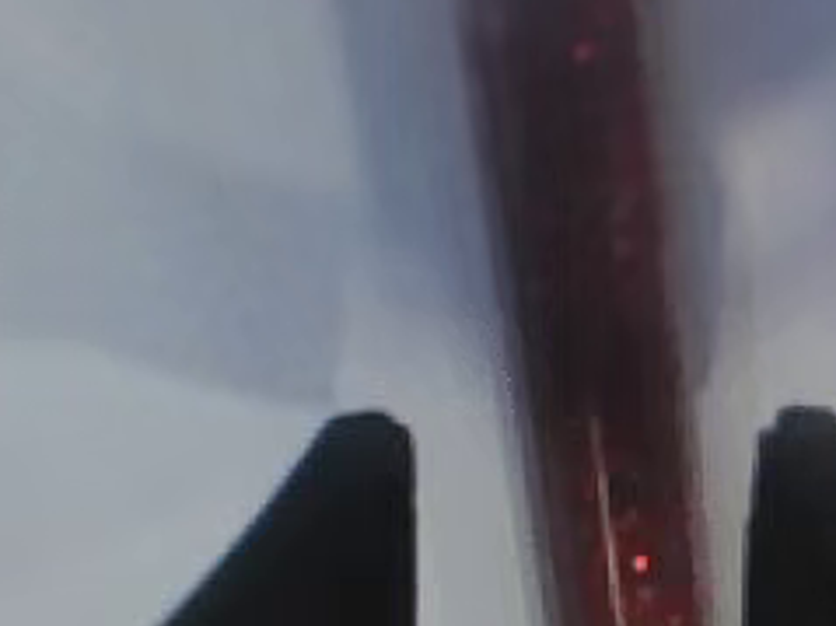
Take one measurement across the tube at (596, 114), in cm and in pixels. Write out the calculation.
Actual size ≈ 1.4 cm
Edge pixels: (474, 129), (665, 106)
Size in the image = √((665 − 474)² + (129 − 106)²) = 192 px
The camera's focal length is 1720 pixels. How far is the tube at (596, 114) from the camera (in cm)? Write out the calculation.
Distance from the camera = focal length × actual size ÷ size in the image = 1720 × 1.4 ÷ 192 = 12.5 cm
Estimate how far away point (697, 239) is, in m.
0.136
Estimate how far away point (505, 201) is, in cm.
13.0
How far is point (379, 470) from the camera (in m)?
0.106
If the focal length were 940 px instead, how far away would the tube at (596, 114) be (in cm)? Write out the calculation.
Distance from the camera = focal length × actual size ÷ size in the image = 940 × 1.4 ÷ 192 = 6.9 cm
